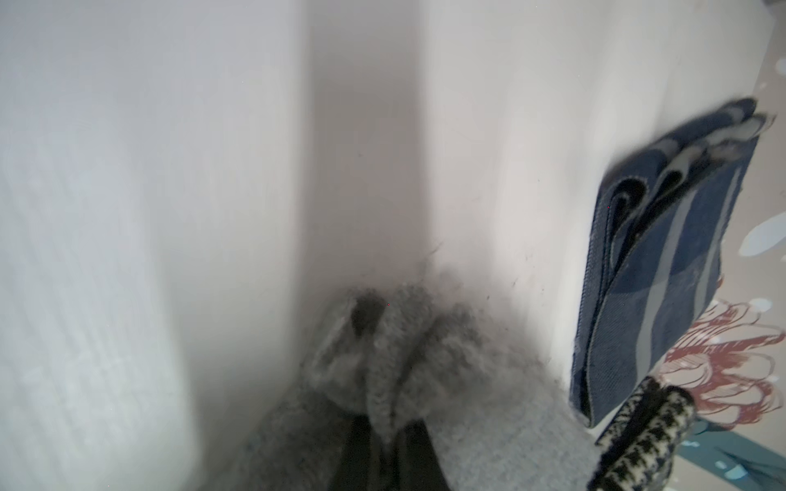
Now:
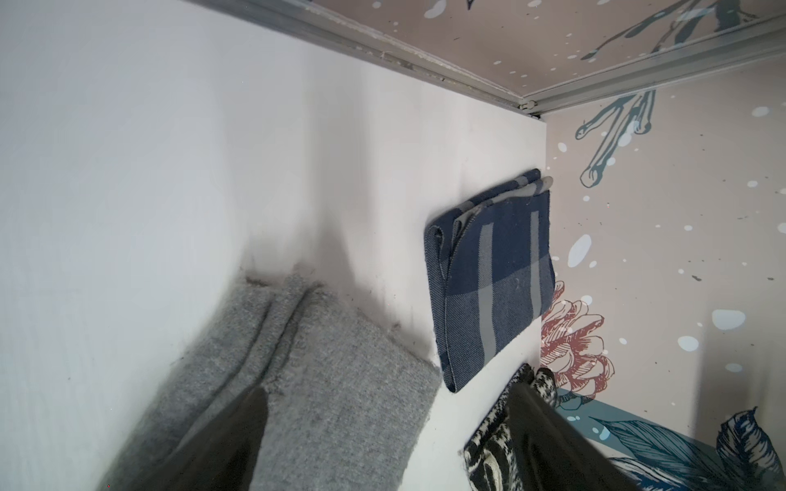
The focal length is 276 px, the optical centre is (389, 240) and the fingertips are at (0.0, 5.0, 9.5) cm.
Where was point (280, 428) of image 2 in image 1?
out of view
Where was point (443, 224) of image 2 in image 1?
[651, 176]
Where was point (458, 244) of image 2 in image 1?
[656, 214]
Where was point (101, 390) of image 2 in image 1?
out of view
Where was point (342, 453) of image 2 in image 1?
out of view
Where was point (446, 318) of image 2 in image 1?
[596, 326]
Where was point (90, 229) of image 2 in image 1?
out of view
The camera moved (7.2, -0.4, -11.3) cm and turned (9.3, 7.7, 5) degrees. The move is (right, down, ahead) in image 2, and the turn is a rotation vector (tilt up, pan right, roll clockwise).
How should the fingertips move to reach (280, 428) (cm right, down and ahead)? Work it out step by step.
Same point in image 1: out of view, so can't triangulate
Depth ≈ 18.7 cm
Right of the camera ≈ -7.4 cm
Down from the camera ≈ 12.0 cm
Offset = (right, down, depth) − fingertips = (-7.4, 12.0, 18.7) − (0.0, 5.0, 9.5) = (-7.4, 7.0, 9.2) cm
Between the fingers? no
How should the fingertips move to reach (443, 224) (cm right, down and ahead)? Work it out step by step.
Same point in image 1: (651, 176)
Lens distortion: small
Without the rotation = (651, 176) rotated by (-9.3, -7.7, -5) degrees = (579, 208)
Parallax in x = 579 − 443 = 136 px
Pixels from centre = 579 − 389 = 190 px
Depth = (focal length × move right − pixels from centre × move ahead) ÷ parallax = (276 × 7.2 − 190 × (-11.3)) ÷ 136 = (1987.2 − (-2147)) ÷ 136 = 4134.2 ÷ 136 = 30.4 cm
Right of the camera ≈ 6.0 cm
Down from the camera ≈ -1.6 cm
Offset = (right, down, depth) − fingertips = (6.0, -1.6, 30.4) − (0.0, 5.0, 9.5) = (6.0, -6.6, 20.9) cm
Between the fingers? no
